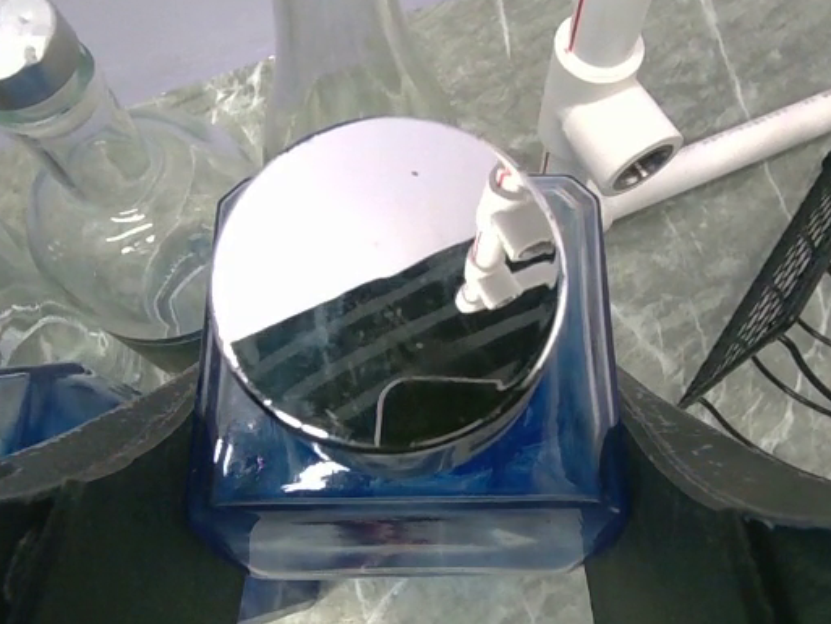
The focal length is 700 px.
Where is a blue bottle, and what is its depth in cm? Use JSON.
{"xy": [405, 441], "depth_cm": 8.4}
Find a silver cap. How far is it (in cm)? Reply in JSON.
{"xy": [4, 41], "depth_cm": 18.0}
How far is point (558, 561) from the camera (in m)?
0.110
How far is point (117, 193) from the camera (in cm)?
24.3
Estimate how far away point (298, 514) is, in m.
0.092
